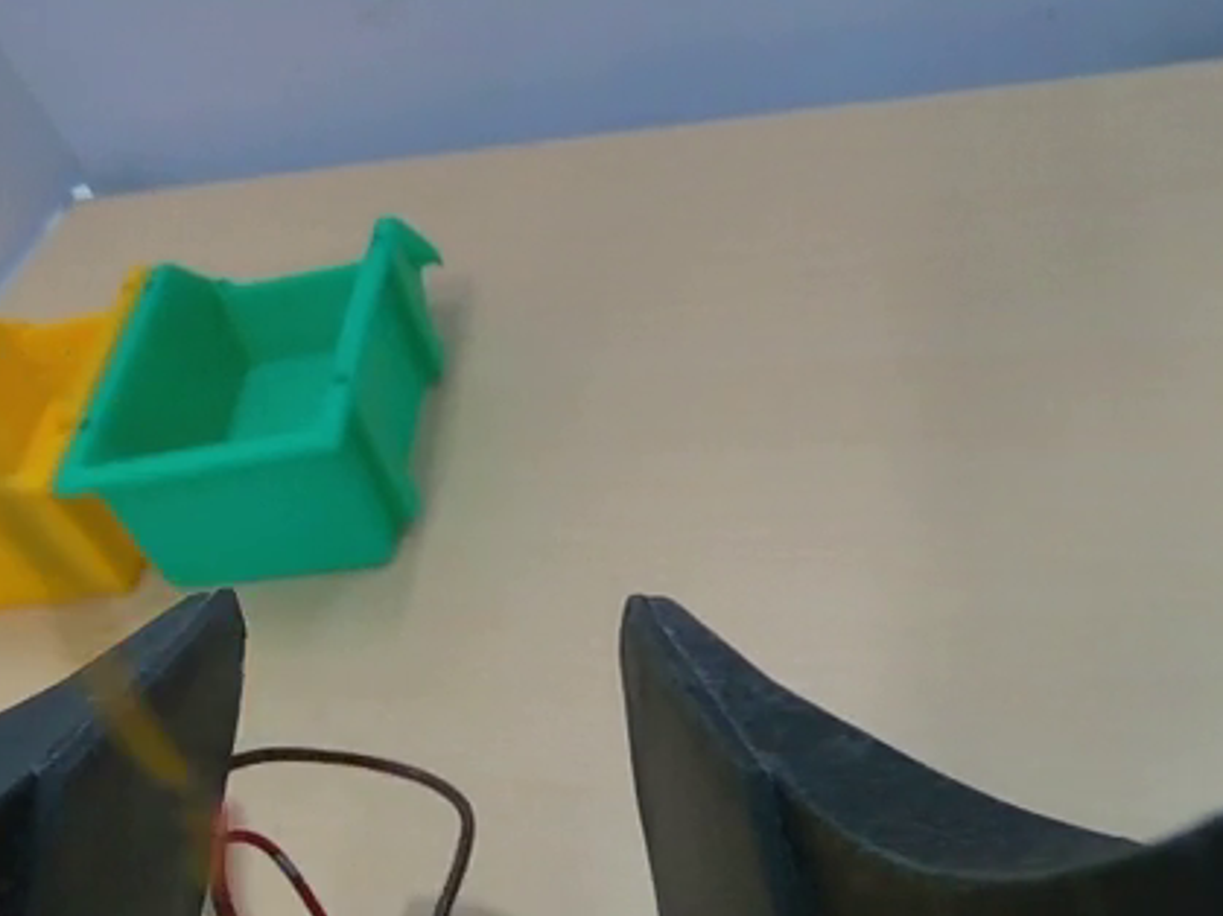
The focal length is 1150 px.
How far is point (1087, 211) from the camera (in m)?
0.487
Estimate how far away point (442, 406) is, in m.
0.522
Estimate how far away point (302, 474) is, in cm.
42.4
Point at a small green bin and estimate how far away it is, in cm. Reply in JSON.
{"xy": [223, 474], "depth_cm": 42.5}
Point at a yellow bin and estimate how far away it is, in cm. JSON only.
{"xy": [10, 380], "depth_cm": 58.6}
